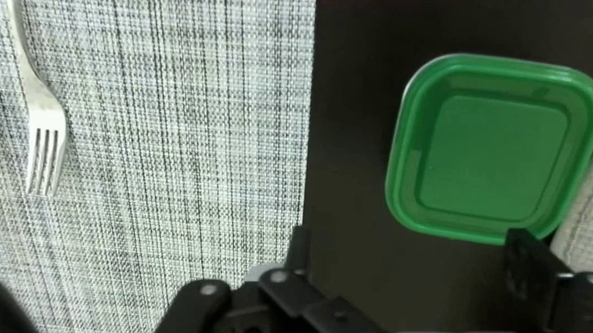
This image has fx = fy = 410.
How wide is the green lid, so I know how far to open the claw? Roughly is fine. 95 mm
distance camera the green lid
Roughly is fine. 198 mm
